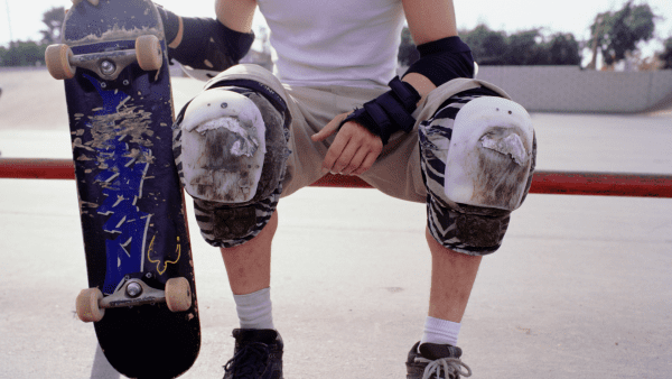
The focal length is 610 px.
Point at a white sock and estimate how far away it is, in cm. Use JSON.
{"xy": [254, 310], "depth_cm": 108.9}
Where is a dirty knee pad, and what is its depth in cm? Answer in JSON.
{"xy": [232, 158], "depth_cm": 90.3}
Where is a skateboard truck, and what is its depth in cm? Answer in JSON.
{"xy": [104, 59], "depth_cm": 118.0}
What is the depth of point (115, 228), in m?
1.154
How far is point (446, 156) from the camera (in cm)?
92.6
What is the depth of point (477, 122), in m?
0.911
